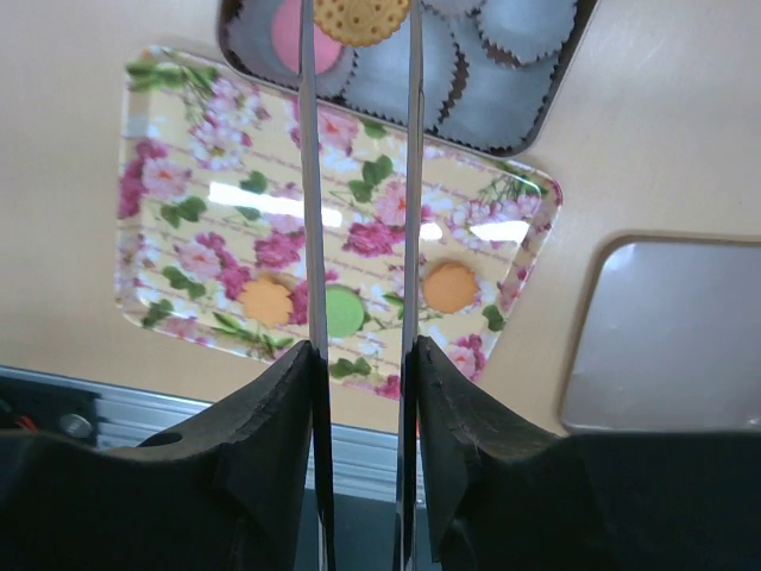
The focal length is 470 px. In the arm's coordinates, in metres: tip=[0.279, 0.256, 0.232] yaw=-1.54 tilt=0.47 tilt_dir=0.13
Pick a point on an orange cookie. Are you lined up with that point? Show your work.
Orange cookie: at (450, 286)
Where the gripper would land: (389, 206)
Error right in the picture ≈ 0.042 m
Error up in the picture ≈ -0.054 m
Picture right, in the arm's axes = (cos(yaw), sin(yaw)) = (cos(-1.54), sin(-1.54)) = (0.031, -1.000)
Picture up, in the arm's axes = (-sin(yaw), cos(yaw)) = (1.000, 0.031)
Move = error right · picture right + error up · picture up = 0.042 · (0.031, -1.000) + (-0.054) · (1.000, 0.031) = (-0.053, -0.044) m
Goal = tip + move = (0.279, 0.256) + (-0.053, -0.044) = (0.226, 0.212) m
Distance to move = √((-0.053)² + (-0.044)²) = 0.069 m
Lined up (within 0.02 m)? 0.069 ≥ 0.02, so no
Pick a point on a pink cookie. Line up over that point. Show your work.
Pink cookie: at (287, 23)
Where the gripper would land: (389, 206)
Error right in the picture ≈ -0.057 m
Error up in the picture ≈ 0.112 m
Picture right, in the arm's axes = (cos(yaw), sin(yaw)) = (cos(-1.54), sin(-1.54)) = (0.031, -1.000)
Picture up, in the arm's axes = (-sin(yaw), cos(yaw)) = (1.000, 0.031)
Move = error right · picture right + error up · picture up = -0.057 · (0.031, -1.000) + 0.112 · (1.000, 0.031) = (0.110, 0.060) m
Goal = tip + move = (0.279, 0.256) + (0.110, 0.060) = (0.389, 0.316) m
Distance to move = √(0.110² + 0.060²) = 0.125 m
Lined up already (within 0.02 m)? 0.125 ≥ 0.02, so no
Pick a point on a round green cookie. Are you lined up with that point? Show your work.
Round green cookie: at (345, 303)
Where the gripper would land: (389, 206)
Error right in the picture ≈ -0.034 m
Error up in the picture ≈ -0.074 m
Picture right, in the arm's axes = (cos(yaw), sin(yaw)) = (cos(-1.54), sin(-1.54)) = (0.031, -1.000)
Picture up, in the arm's axes = (-sin(yaw), cos(yaw)) = (1.000, 0.031)
Move = error right · picture right + error up · picture up = -0.034 · (0.031, -1.000) + (-0.074) · (1.000, 0.031) = (-0.075, 0.032) m
Goal = tip + move = (0.279, 0.256) + (-0.075, 0.032) = (0.204, 0.288) m
Distance to move = √((-0.075)² + 0.032²) = 0.082 m
Lined up (within 0.02 m)? 0.082 ≥ 0.02, so no
